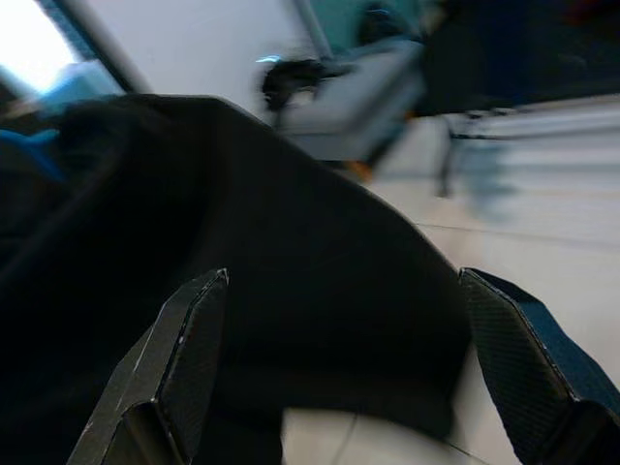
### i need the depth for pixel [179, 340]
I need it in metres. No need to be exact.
Around 0.08 m.

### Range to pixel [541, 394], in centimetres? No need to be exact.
Around 7 cm.

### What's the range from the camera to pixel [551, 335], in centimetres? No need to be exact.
Around 8 cm.

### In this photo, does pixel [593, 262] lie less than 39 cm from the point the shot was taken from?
No.

